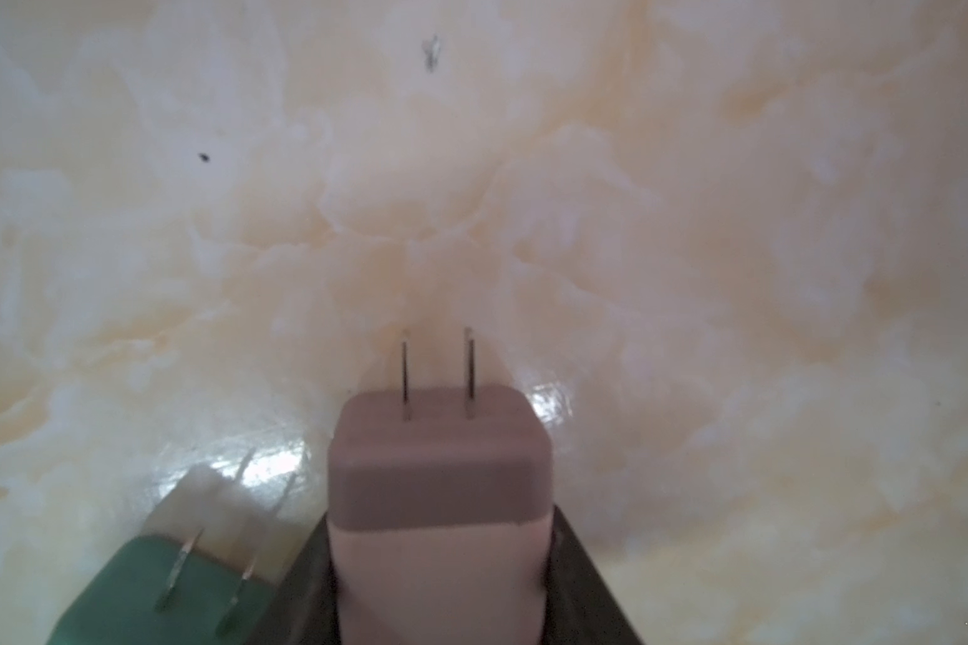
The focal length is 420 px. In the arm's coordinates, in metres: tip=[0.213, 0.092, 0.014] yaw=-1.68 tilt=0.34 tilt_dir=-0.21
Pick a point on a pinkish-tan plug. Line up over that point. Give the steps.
Pinkish-tan plug: pixel (437, 469)
Going straight down, the gripper lands at: (439, 533)
Offset right in the picture ≈ -0.001 m
Offset up in the picture ≈ 0.026 m
Picture right, in the arm's axes = (cos(yaw), sin(yaw)) = (cos(-1.68), sin(-1.68)) = (-0.109, -0.994)
Picture up, in the arm's axes = (-sin(yaw), cos(yaw)) = (0.994, -0.109)
Move = offset right · picture right + offset up · picture up = -0.001 · (-0.109, -0.994) + 0.026 · (0.994, -0.109) = (0.026, -0.002) m
New position = tip + move = (0.213, 0.092) + (0.026, -0.002) = (0.239, 0.090) m
Distance to move = √(0.026² + (-0.002)²) = 0.026 m
Lined up before the move (within 0.02 m)? 0.026 ≥ 0.02, so no
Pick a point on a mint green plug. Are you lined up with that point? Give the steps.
Mint green plug: pixel (146, 604)
Going straight down, the gripper lands at: (439, 533)
Offset right in the picture ≈ -0.060 m
Offset up in the picture ≈ -0.007 m
Picture right, in the arm's axes = (cos(yaw), sin(yaw)) = (cos(-1.68), sin(-1.68)) = (-0.109, -0.994)
Picture up, in the arm's axes = (-sin(yaw), cos(yaw)) = (0.994, -0.109)
Move = offset right · picture right + offset up · picture up = -0.060 · (-0.109, -0.994) + (-0.007) · (0.994, -0.109) = (0.000, 0.060) m
New position = tip + move = (0.213, 0.092) + (0.000, 0.060) = (0.213, 0.152) m
Distance to move = √(0.000² + 0.060²) = 0.060 m
Lined up (within 0.02 m)? 0.060 ≥ 0.02, so no
